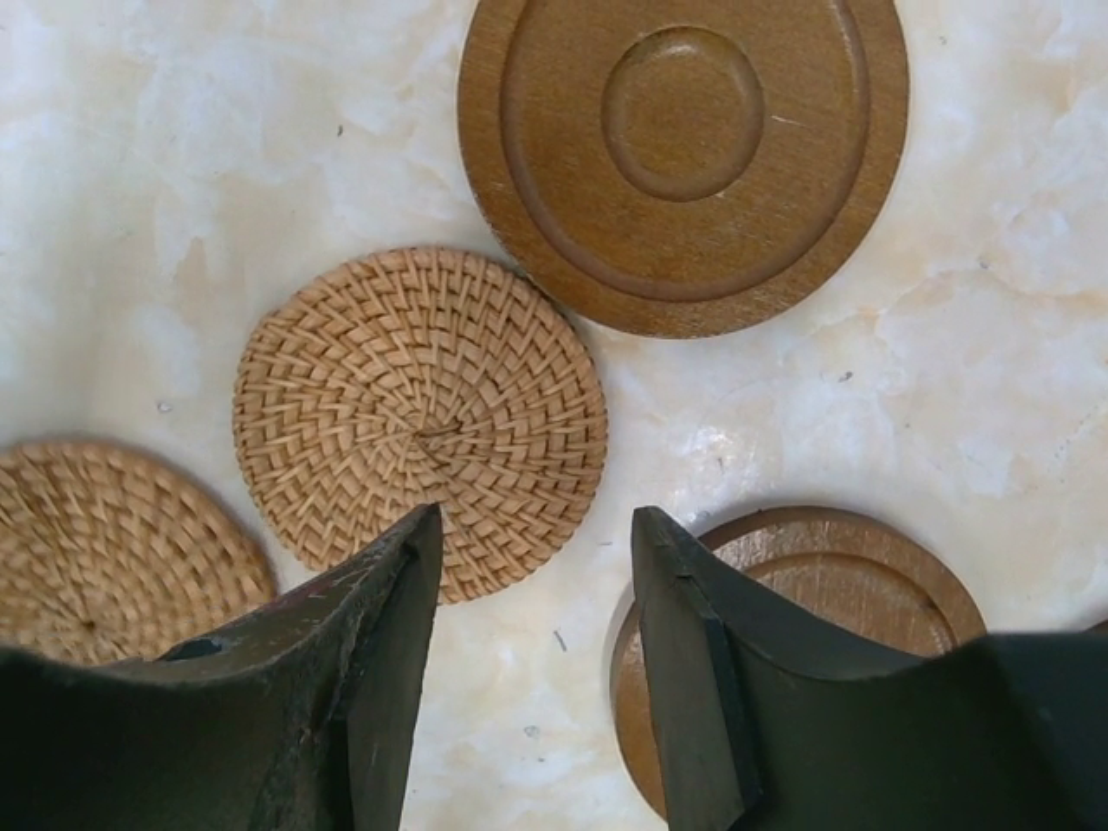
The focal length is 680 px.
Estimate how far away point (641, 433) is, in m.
0.187
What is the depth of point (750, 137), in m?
0.167
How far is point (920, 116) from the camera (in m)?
0.173
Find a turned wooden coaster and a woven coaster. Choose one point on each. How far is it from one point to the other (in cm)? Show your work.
Turned wooden coaster: at (840, 563), depth ~ 18.6 cm
Woven coaster: at (418, 380), depth ~ 17.7 cm
Gap in the image plane ~ 12.5 cm
Depth gap = 18.6 - 17.7 = 0.9 cm
Total distance = sqrt(gap in the image plane**2 + depth gap**2) = sqrt(12.5**2 + 0.9**2) = 12.5 cm
